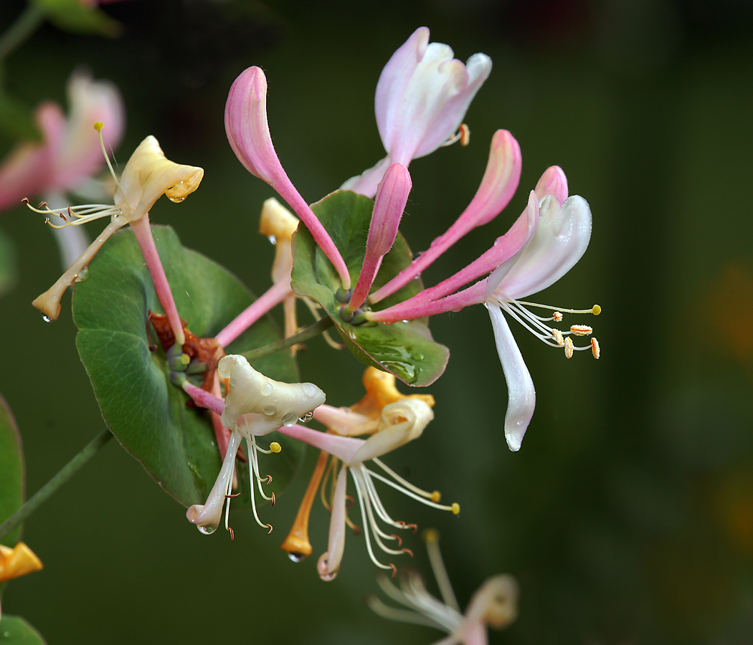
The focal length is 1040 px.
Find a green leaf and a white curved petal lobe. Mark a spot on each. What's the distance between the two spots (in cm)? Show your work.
Green leaf: at (148, 371), depth ≈ 17.5 cm
White curved petal lobe: at (513, 379), depth ≈ 15.9 cm
Offset across the image ≈ 6.0 cm
Depth offset = 17.5 - 15.9 = 1.6 cm
Total distance = √(offset across the image² + depth offset²) = √(6.0² + 1.6²) = 6.2 cm
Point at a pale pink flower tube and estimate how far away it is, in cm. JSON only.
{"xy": [266, 155], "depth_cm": 16.8}
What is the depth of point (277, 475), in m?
0.192
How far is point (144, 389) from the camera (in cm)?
17.3
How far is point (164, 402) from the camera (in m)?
0.176
